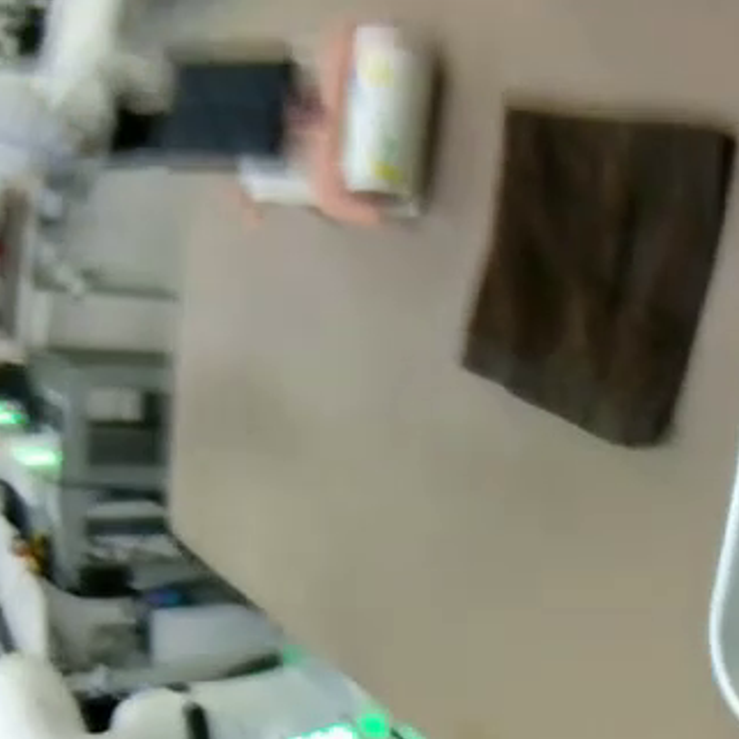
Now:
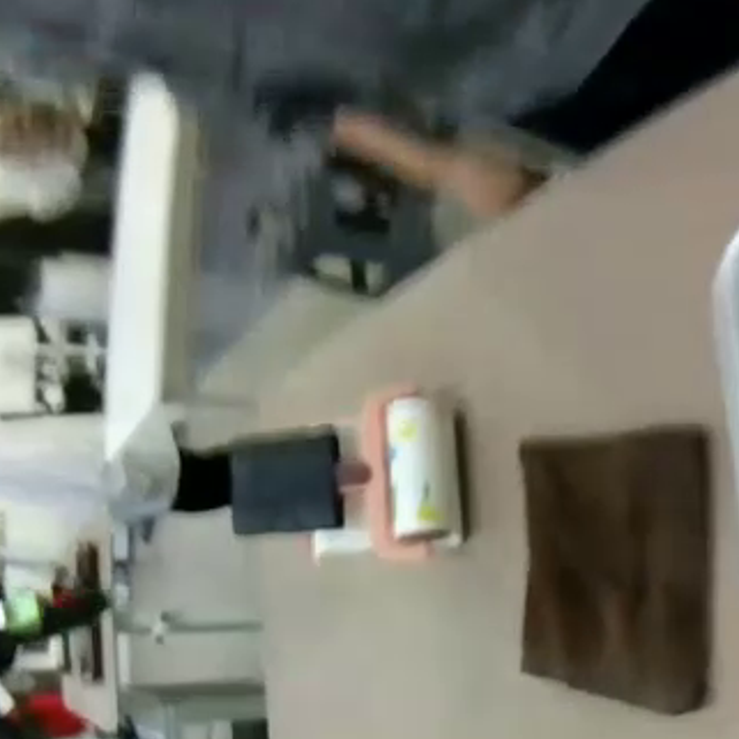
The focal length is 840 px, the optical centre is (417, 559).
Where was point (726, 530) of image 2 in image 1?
[733, 252]
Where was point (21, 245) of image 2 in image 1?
out of view
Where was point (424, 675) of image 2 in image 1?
[349, 356]
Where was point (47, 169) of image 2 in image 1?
out of view
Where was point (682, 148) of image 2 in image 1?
out of view
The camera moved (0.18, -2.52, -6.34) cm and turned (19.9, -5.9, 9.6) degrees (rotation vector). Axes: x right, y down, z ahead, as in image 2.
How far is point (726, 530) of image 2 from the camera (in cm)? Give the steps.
Same point in image 1: (733, 252)
Lens distortion: too large to triangulate
Depth by eye ≈ 42.3 cm
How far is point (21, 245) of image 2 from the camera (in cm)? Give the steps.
Same point in image 1: out of view, so can't triangulate
Depth by eye ≈ 562.8 cm
